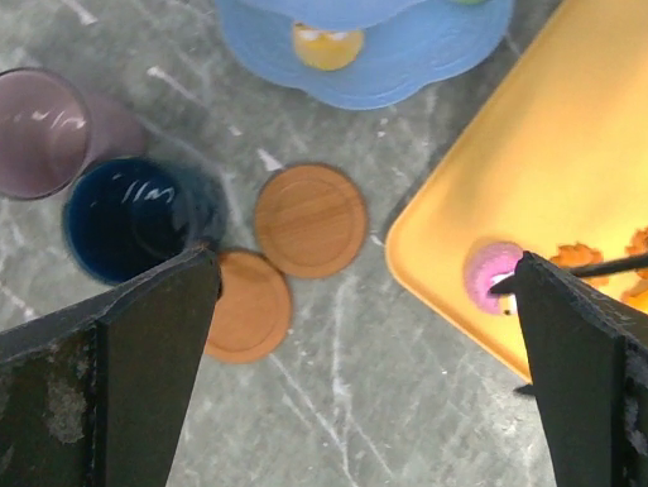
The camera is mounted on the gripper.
A guess about which side of the mauve mug seen at (46, 128) the dark-blue mug seen at (147, 208) is on turned out incorrect. Which side was guessed, left or right? Answer: Left.
Would the mauve mug seen at (46, 128) be cut away before the middle if you cropped the photo bit by bit from its right side? Answer: No.
